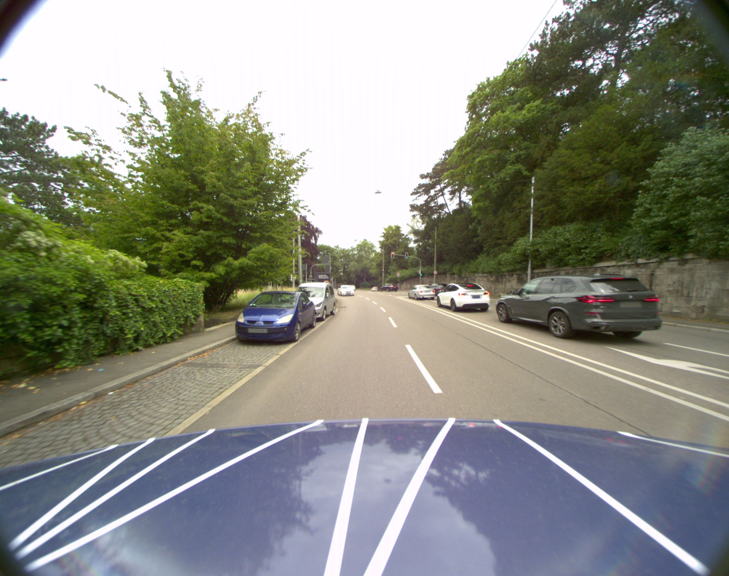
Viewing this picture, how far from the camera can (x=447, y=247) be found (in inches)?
1465

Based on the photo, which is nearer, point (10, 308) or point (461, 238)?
point (10, 308)

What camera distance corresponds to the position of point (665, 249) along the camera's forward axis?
437 inches

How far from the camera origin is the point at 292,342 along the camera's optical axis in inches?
277

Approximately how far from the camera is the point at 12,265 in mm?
4178

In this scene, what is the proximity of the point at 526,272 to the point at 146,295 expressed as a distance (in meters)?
22.3

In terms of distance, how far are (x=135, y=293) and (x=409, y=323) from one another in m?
9.24

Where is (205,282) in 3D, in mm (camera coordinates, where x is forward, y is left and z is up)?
(9860, 6170, 320)

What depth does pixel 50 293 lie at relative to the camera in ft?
12.5

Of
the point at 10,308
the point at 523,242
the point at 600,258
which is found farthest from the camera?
the point at 523,242

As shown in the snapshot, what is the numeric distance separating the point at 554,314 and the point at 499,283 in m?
18.1

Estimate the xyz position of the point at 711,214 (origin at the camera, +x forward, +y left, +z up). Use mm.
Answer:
(8371, -11306, 2482)

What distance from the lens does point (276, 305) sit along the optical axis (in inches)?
348

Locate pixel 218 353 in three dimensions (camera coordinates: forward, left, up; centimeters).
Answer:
(646, 374, -158)

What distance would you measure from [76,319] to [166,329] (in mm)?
1787

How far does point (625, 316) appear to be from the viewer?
6.03m

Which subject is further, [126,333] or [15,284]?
[126,333]

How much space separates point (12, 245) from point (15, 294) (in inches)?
55.6

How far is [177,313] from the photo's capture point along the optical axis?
6609 millimetres

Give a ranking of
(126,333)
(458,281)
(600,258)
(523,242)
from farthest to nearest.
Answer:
(458,281)
(523,242)
(600,258)
(126,333)

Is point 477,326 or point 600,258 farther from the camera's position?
point 600,258

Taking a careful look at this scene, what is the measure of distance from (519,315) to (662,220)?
7283mm

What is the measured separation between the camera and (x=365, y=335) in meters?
8.89
